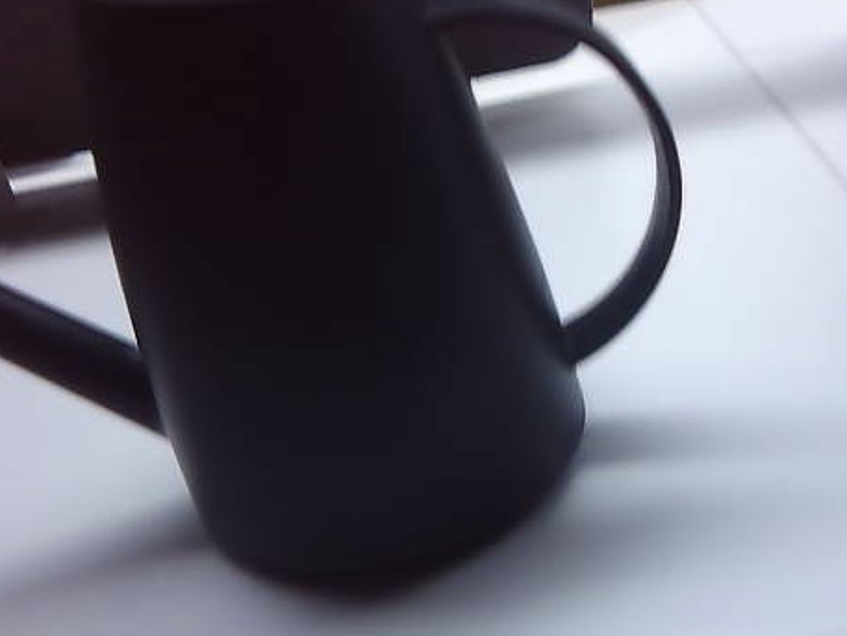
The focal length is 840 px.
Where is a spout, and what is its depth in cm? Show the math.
Pixel: (63, 351)
Opposite edges: (18, 365), (46, 307)
Apparent size = sqrt((46 - 18)**2 + (365 - 307)**2) = 64 px
Physical size ~ 2.1 cm
Depth = focal length * physical size / apparent size = 840 * 2.1 / 64 = 27.6 cm
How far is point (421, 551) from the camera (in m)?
0.274
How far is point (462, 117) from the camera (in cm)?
23.2
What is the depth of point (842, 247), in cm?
38.8
